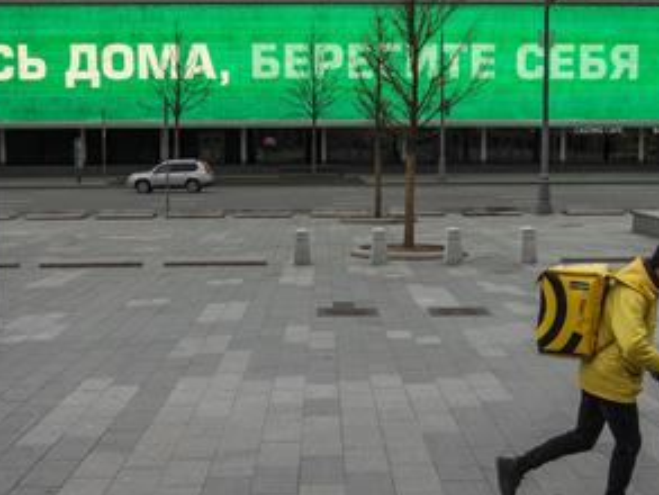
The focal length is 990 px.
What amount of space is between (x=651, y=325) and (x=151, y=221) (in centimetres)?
2481

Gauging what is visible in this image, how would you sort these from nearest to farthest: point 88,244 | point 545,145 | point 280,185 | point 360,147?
point 88,244 → point 545,145 → point 280,185 → point 360,147

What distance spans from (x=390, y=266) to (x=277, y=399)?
9.85 meters

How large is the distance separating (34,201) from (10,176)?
17.4m

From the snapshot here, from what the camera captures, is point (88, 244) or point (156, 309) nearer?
point (156, 309)

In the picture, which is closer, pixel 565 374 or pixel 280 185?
pixel 565 374

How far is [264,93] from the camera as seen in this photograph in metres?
55.4

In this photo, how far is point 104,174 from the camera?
54.9m

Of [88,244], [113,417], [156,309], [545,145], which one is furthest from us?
[545,145]

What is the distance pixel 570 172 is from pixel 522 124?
3737 millimetres

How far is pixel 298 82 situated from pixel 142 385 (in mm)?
46600

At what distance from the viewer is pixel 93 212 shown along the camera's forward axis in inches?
1275

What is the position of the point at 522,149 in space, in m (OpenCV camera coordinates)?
(11.45, -5.79, 58.85)

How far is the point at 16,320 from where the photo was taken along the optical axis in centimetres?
1313

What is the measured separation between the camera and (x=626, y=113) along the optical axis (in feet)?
183

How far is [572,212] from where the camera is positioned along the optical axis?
30799mm

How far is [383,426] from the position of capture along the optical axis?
8.01m

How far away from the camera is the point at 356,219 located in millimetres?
28803

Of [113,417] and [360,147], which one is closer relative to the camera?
[113,417]

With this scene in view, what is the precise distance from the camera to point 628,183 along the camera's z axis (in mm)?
48218

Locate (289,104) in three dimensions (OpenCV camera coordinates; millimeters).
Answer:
(-2282, -8012, 55485)

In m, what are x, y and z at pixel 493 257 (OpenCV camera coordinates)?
(3.30, 0.21, 19.94)

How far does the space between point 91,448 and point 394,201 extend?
1205 inches
